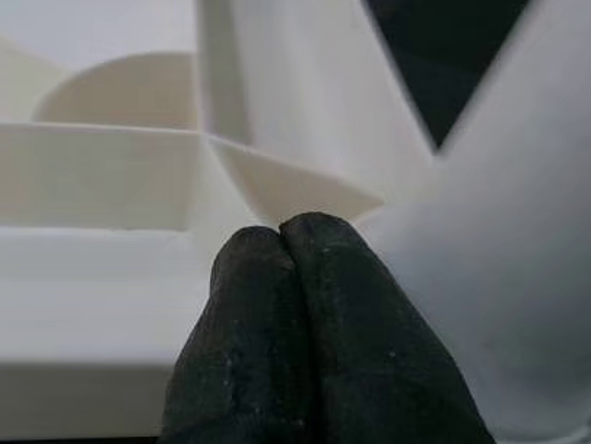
closer: the point at x=256, y=129 or the point at x=117, y=278: The point at x=117, y=278
the point at x=143, y=244 to the point at x=314, y=216 straight line: 3.1 inches
nearer of the point at x=113, y=260 and the point at x=329, y=81: The point at x=113, y=260
the point at x=504, y=324 distance to camera: 3.4 inches
the point at x=314, y=216 range from camera: 3.5 inches
the point at x=143, y=244 depth (from camera): 6.1 inches
distance the point at x=329, y=81 to the point at x=117, y=278: 4.2 inches
